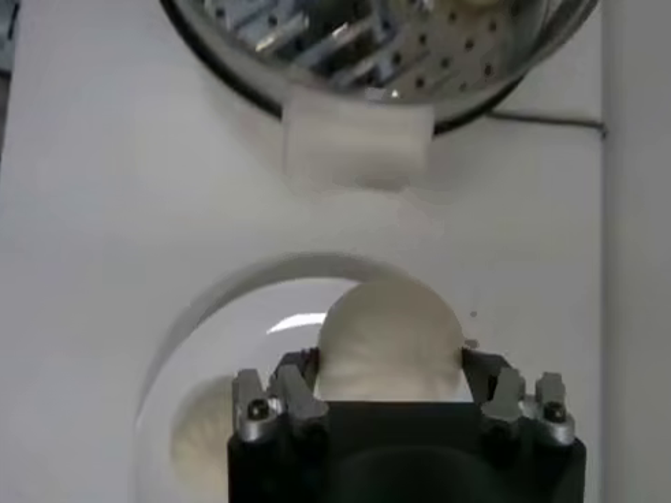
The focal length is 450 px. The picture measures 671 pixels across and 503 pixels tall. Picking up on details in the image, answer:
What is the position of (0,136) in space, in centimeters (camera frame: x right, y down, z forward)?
(-62.4, -21.6, 88.3)

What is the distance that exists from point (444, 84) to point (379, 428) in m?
0.25

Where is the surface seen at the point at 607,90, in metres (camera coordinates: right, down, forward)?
(0.315, -0.186, 0.493)

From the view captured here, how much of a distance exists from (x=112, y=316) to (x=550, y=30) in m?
0.41

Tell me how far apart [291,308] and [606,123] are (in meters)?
0.41

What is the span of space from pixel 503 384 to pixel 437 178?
1.060 ft

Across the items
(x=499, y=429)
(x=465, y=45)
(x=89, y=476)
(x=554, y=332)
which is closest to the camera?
(x=499, y=429)

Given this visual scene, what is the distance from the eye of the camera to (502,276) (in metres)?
0.46

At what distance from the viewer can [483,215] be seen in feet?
1.52

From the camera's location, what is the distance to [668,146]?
407 mm

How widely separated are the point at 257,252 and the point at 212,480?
0.21 metres

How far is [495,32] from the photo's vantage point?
12.60 inches

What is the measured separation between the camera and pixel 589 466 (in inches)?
17.83

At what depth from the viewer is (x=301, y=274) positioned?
17.18 inches

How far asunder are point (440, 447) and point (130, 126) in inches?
16.17

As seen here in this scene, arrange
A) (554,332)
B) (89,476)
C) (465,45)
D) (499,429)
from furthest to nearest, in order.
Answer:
(554,332) → (89,476) → (465,45) → (499,429)

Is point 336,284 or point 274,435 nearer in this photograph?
point 274,435

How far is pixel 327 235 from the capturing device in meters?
0.44

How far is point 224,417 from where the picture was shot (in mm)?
409

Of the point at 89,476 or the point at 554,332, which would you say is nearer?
the point at 89,476

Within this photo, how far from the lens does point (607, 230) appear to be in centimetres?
47.4

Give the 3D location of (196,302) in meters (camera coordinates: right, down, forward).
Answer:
(-0.127, 0.047, 0.423)
